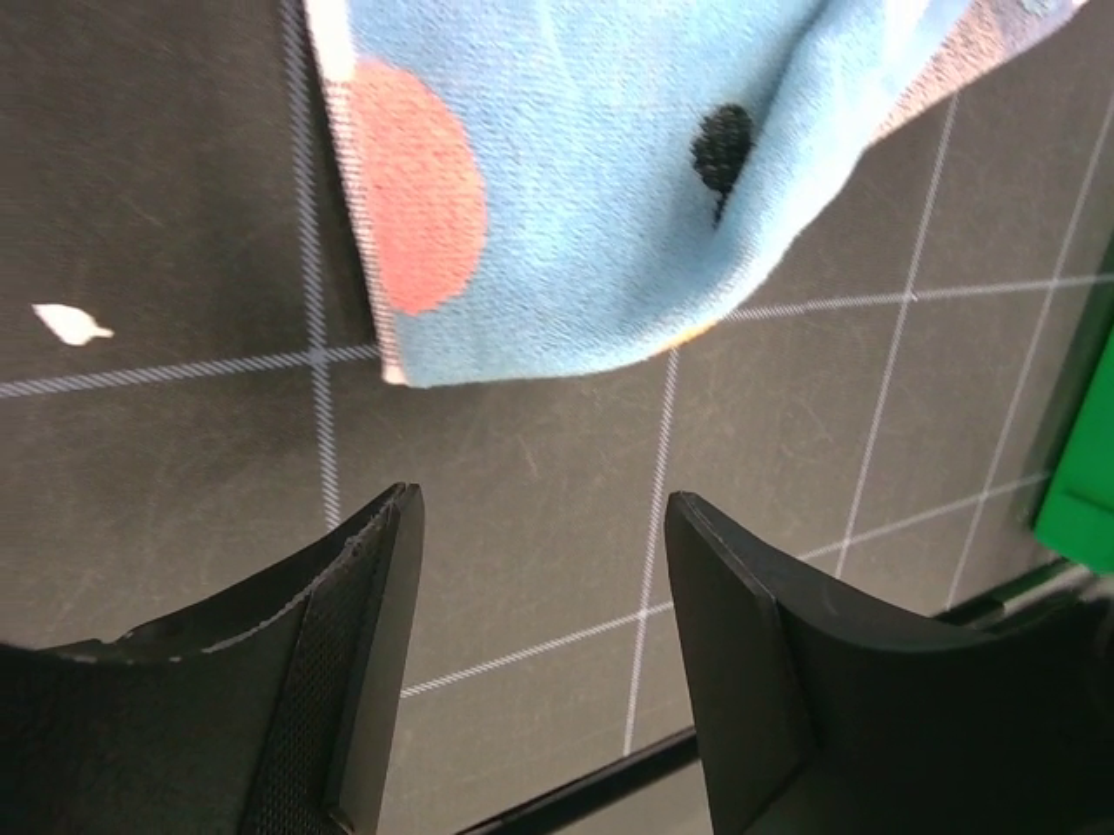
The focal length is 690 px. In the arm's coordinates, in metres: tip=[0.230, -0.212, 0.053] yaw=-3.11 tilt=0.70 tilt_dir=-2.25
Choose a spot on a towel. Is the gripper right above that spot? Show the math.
Towel: at (578, 178)
Spot straight below the gripper: (465, 438)
Error right in the image ≈ 0.027 m
Error up in the image ≈ 0.066 m
Image right, in the arm's axes = (cos(yaw), sin(yaw)) = (cos(-3.11), sin(-3.11)) = (-1.000, -0.032)
Image up, in the arm's axes = (-sin(yaw), cos(yaw)) = (0.032, -1.000)
Move = error right × image right + error up × image up = 0.027 × (-1.000, -0.032) + 0.066 × (0.032, -1.000) = (-0.025, -0.067) m
Goal = tip + move = (0.230, -0.212) + (-0.025, -0.067) = (0.205, -0.279) m
Distance to move = √((-0.025)² + (-0.067)²) = 0.072 m
Lined up (within 0.02 m)? 0.072 ≥ 0.02, so no
